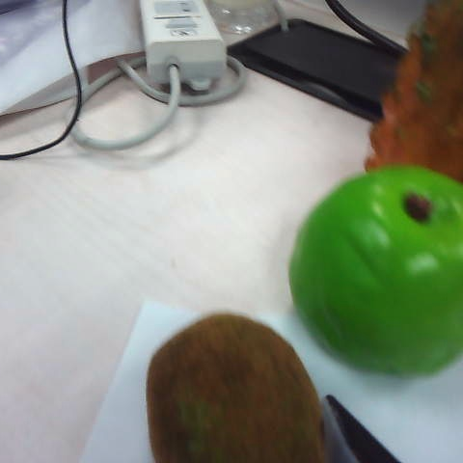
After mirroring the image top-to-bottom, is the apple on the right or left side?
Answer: Right
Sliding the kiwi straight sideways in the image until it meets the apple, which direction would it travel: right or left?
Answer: Right
